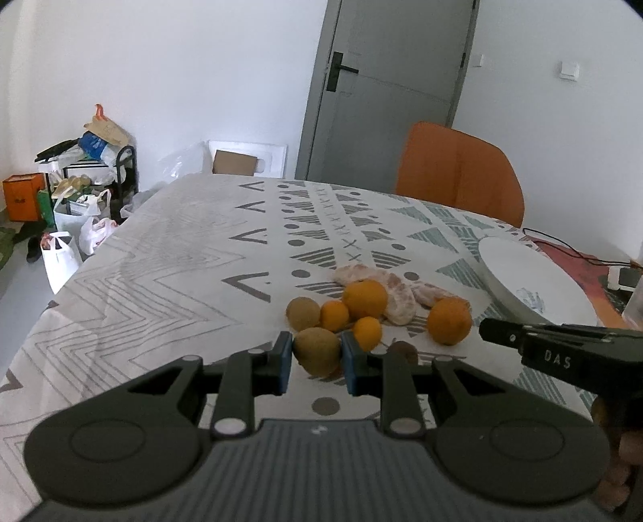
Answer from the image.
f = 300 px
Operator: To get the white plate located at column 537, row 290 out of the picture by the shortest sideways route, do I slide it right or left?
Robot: Right.
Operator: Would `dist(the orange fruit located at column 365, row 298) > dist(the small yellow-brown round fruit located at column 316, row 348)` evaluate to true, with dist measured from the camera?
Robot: Yes.
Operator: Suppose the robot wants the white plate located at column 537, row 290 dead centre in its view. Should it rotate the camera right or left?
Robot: Right.
